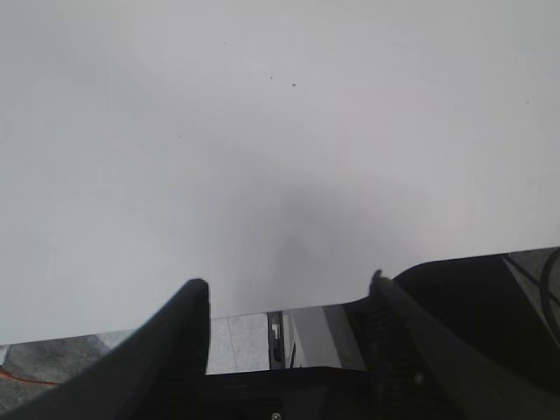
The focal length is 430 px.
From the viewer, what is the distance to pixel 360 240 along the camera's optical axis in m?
0.305

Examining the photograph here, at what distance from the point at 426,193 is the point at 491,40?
0.348ft

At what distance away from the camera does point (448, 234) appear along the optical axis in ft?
1.009

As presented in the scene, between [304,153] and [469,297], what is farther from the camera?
[469,297]

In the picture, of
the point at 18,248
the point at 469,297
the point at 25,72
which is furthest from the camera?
the point at 469,297

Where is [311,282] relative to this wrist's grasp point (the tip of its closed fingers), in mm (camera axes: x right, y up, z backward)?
(20, -30, -189)

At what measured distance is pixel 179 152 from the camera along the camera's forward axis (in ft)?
0.931

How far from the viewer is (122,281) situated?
0.987 feet

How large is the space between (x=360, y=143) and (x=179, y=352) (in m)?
0.224

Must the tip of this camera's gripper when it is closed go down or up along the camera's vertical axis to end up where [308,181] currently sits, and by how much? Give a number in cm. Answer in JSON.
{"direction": "up", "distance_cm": 4.1}

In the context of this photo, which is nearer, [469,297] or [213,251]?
[213,251]

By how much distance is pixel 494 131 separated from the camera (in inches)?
11.53

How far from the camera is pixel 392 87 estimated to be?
28.2 cm

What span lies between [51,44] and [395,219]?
0.250 m

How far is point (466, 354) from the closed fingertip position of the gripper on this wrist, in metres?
0.051

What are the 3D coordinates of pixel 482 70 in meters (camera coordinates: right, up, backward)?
(0.132, 0.082, -0.283)

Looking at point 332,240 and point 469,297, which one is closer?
point 332,240

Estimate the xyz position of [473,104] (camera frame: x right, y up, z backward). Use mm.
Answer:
(129, 61, -288)

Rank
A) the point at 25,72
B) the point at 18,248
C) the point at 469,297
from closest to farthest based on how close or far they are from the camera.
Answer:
the point at 25,72
the point at 18,248
the point at 469,297

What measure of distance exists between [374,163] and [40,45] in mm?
224

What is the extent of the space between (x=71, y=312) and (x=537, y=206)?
33.7 centimetres

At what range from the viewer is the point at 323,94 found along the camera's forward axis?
28.1cm

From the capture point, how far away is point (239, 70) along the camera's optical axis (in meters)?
0.274

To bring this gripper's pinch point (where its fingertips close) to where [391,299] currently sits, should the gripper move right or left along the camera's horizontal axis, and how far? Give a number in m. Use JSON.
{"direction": "right", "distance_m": 0.024}

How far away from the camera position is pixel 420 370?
0.081m

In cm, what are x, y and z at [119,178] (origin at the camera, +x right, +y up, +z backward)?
(-10.6, 1.2, -28.5)

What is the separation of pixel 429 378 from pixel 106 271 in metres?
0.267
